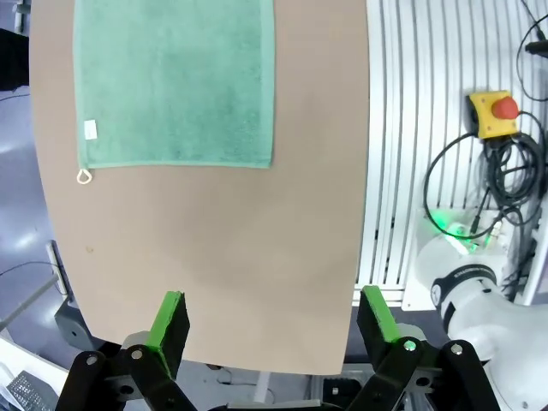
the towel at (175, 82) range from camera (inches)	15.9
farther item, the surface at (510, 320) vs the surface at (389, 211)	surface at (389, 211)
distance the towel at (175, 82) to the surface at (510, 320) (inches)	22.0
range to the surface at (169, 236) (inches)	19.5
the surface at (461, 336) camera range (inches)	14.5
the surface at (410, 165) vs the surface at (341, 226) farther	surface at (410, 165)
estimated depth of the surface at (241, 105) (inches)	15.8
